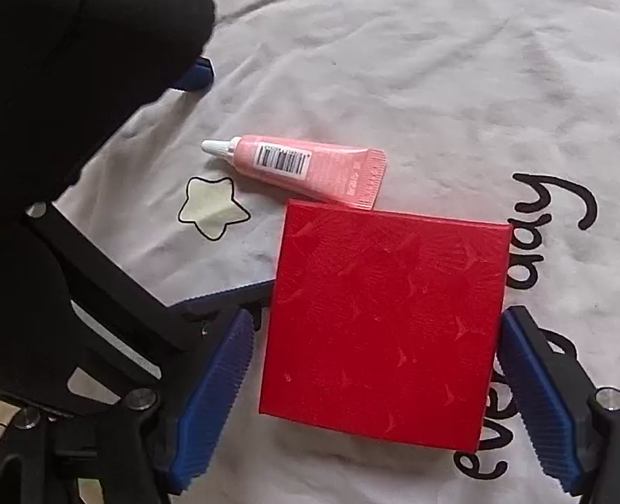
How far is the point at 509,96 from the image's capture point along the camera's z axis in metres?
0.14

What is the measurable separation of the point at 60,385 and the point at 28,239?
0.04 metres

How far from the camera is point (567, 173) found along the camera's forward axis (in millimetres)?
130

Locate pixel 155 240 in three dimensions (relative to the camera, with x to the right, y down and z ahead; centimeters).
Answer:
(-7.0, -0.4, 18.3)

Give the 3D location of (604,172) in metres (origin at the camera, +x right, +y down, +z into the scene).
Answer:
(0.107, -0.027, 0.126)

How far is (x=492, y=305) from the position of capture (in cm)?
10.7

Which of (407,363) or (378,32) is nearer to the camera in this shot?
(407,363)

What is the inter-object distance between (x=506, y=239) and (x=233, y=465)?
0.14 metres

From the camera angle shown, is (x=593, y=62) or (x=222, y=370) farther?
(x=593, y=62)

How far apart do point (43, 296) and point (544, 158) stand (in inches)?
6.47

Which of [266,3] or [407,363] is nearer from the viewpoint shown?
[407,363]

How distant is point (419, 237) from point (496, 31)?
0.10 metres

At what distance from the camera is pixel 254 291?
0.14m

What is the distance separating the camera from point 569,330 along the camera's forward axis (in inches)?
4.96

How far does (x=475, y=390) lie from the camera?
0.351ft

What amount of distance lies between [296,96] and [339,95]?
0.062ft

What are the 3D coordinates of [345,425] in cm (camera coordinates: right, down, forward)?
(0.9, 5.1, 11.7)

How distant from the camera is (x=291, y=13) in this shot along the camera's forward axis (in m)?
0.17

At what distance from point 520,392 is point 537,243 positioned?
6.1cm

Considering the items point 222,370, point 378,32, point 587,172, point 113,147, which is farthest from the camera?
point 113,147

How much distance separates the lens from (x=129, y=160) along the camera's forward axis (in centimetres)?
19.5

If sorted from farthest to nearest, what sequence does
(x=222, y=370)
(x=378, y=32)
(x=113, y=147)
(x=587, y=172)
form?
(x=113, y=147), (x=378, y=32), (x=587, y=172), (x=222, y=370)

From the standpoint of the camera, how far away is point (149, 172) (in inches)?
7.47
